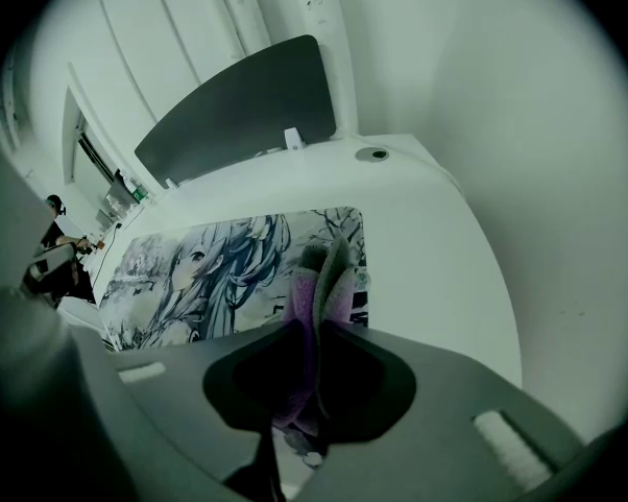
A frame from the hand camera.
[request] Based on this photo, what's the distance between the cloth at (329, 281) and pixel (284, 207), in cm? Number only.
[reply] 16.6
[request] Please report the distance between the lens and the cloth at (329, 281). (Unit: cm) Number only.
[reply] 10.9
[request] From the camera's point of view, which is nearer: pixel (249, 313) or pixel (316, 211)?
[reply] pixel (249, 313)
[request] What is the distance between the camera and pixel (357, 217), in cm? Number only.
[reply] 18.9
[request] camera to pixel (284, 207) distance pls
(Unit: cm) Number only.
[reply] 23.7
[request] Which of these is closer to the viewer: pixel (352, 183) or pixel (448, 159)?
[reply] pixel (352, 183)
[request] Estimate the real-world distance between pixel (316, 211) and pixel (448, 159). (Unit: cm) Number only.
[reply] 43.6
